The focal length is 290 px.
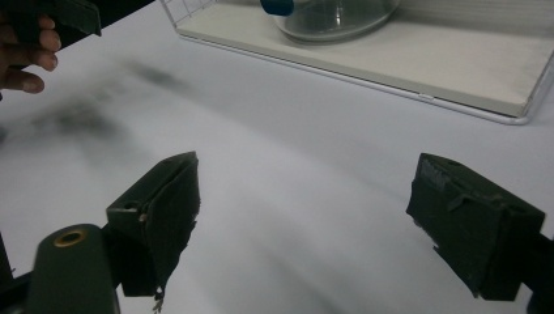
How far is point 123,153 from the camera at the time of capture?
0.821ft

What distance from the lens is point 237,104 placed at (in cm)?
26.0

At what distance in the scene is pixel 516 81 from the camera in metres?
0.181

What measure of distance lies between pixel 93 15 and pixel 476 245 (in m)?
0.300

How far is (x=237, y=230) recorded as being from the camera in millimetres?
173

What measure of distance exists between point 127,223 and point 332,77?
224mm

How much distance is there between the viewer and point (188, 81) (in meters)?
0.309

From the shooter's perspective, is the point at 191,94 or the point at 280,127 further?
the point at 191,94

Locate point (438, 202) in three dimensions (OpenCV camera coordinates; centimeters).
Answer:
(4.8, 1.3, 8.3)

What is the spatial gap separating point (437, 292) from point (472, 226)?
7.6cm

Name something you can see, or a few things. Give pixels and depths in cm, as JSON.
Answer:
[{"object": "bowl", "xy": [333, 16], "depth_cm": 25.7}]

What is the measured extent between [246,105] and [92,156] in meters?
0.149

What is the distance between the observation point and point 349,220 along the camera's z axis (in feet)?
0.528

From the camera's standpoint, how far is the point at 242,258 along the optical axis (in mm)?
161

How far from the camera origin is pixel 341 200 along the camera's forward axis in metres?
0.170

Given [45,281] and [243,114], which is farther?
[243,114]

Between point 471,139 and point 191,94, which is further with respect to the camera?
point 191,94

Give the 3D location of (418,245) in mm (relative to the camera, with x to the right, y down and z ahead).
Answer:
(72, 45, 144)
